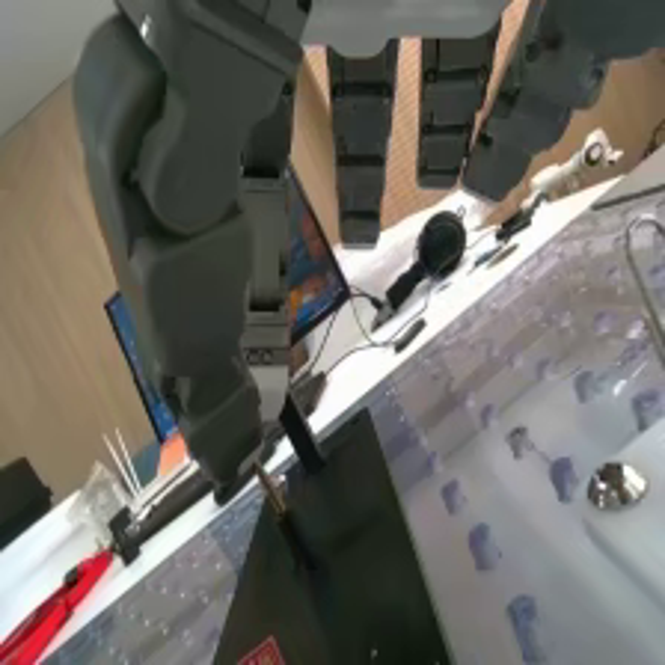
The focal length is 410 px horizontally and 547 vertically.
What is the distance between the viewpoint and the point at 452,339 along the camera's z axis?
0.257 m

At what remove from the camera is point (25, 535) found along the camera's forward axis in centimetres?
100.1

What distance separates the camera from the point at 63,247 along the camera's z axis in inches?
104.63

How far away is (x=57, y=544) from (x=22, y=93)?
2.478 metres

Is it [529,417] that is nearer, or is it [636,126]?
[529,417]

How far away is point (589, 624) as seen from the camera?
0.071m

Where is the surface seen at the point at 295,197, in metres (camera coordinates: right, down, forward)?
(-0.093, -0.226, 0.916)

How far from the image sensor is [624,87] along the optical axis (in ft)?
8.120

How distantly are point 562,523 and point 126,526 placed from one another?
3.393 ft

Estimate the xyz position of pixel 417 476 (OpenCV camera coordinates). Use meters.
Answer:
(0.030, 0.042, 0.155)

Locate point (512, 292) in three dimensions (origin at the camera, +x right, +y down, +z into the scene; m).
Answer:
(0.110, -0.018, 0.254)

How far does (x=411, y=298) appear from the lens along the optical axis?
3.068 feet

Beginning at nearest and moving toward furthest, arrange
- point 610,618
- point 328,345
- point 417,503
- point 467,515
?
point 610,618
point 467,515
point 417,503
point 328,345

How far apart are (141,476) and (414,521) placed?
8.780 feet

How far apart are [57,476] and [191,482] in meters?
2.419

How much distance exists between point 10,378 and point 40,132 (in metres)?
1.238

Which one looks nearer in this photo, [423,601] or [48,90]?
[423,601]

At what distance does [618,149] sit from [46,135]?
366.2 cm

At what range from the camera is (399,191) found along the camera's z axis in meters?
2.395

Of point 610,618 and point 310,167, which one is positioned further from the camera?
point 310,167

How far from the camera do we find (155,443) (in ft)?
8.073

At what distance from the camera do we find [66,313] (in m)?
2.643

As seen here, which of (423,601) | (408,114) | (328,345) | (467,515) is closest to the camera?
(423,601)
